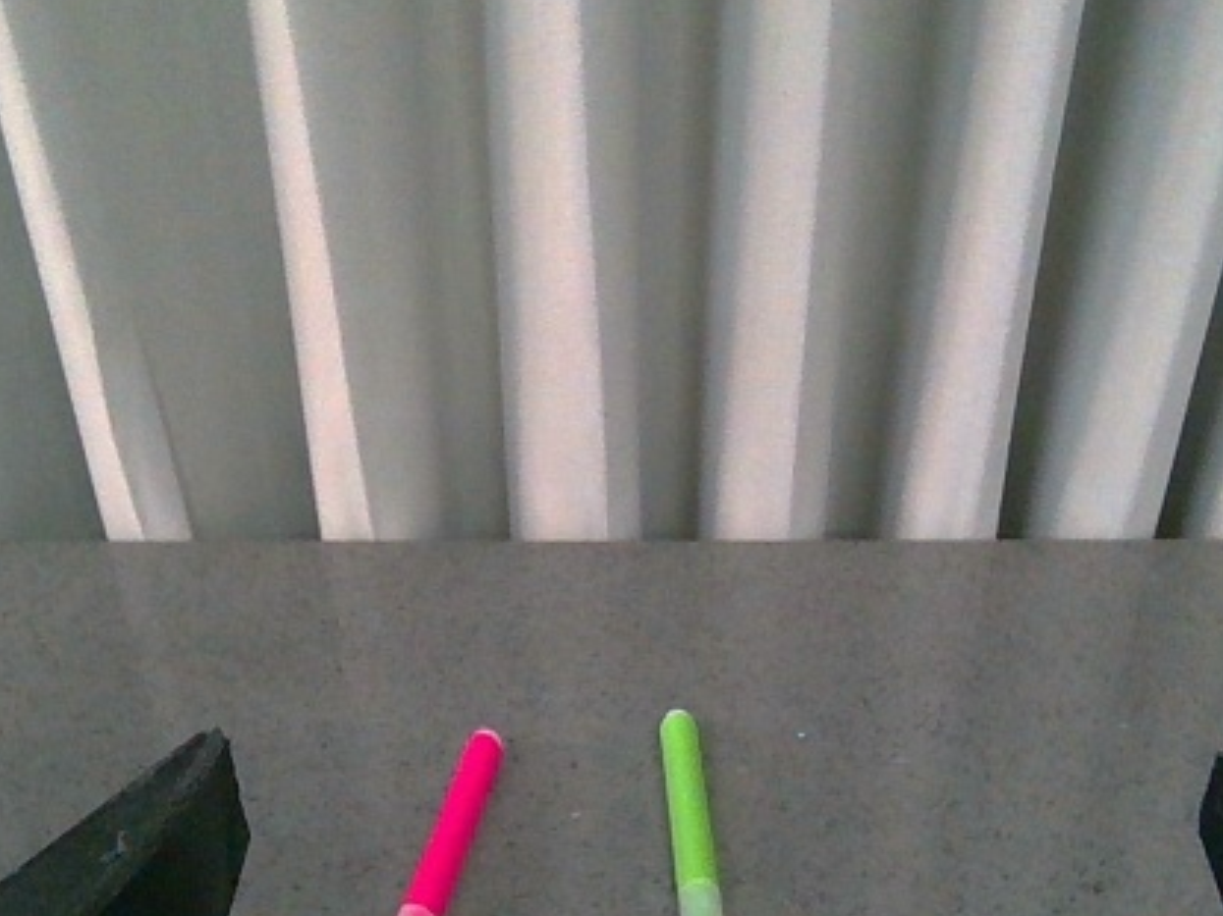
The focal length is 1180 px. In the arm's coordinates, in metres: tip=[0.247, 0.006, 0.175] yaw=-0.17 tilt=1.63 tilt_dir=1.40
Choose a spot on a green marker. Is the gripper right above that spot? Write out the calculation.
Green marker: pixel (694, 840)
Where the gripper would land: below the image
Offset right in the image ≈ 0.019 m
Offset up in the image ≈ 0.264 m
Image right, in the arm's axes = (cos(yaw), sin(yaw)) = (cos(-0.17), sin(-0.17)) = (0.986, -0.169)
Image up, in the arm's axes = (-sin(yaw), cos(yaw)) = (0.169, 0.986)
Move = offset right × image right + offset up × image up = 0.019 × (0.986, -0.169) + 0.264 × (0.169, 0.986) = (0.063, 0.257) m
New position = tip + move = (0.247, 0.006) + (0.063, 0.257) = (0.310, 0.263) m
Length of the move = √(0.063² + 0.257²) = 0.265 m
Lined up (within 0.02 m)? 0.265 ≥ 0.02, so no
